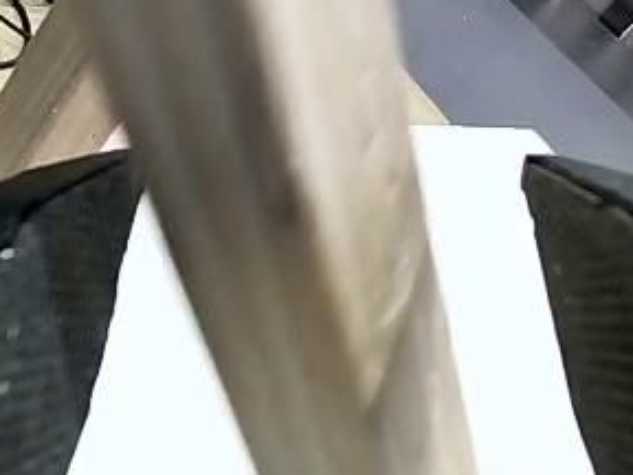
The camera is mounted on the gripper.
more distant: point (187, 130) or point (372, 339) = Point (372, 339)
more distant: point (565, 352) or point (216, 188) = Point (565, 352)
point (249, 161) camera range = 63 mm
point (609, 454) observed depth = 79 mm
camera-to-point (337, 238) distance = 72 mm
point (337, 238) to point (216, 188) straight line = 15 mm
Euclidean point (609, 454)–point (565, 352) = 14 mm
